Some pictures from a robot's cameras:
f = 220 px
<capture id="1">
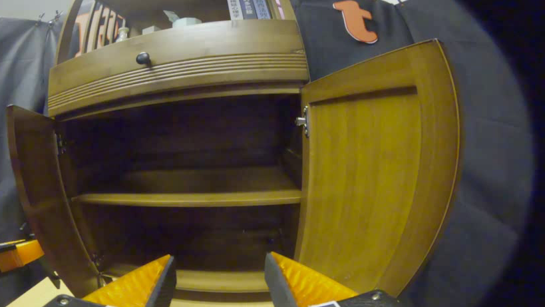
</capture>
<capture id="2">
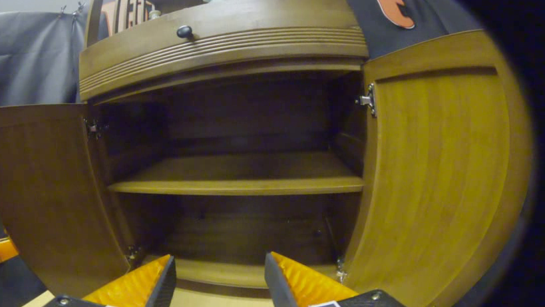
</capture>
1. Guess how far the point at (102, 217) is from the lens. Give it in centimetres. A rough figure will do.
34cm or so.
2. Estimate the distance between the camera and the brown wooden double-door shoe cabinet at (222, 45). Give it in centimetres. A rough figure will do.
Looks like 30cm.
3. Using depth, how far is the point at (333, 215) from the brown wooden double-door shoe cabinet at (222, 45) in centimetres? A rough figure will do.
It comes to 58cm.
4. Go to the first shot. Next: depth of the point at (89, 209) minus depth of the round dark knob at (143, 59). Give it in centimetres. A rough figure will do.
Something like 9cm.
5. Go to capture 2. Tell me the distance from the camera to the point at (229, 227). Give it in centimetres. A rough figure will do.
The point at (229, 227) sits about 71cm away.
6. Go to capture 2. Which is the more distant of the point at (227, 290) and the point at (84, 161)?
The point at (227, 290) sits farther back.
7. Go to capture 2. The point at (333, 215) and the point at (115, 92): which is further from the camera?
The point at (333, 215), it's more distant.
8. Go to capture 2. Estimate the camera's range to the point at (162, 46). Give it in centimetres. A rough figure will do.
I'd say 30cm.
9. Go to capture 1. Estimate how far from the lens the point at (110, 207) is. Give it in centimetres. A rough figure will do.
Close to 49cm.
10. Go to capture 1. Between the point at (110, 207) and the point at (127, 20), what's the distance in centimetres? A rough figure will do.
roughly 90cm
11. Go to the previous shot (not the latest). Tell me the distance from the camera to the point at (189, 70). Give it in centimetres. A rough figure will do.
Looks like 34cm.
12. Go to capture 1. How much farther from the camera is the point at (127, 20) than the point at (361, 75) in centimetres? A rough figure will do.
I'd say 41cm.
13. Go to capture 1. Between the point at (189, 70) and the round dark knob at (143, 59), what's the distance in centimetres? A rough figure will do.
approx 10cm
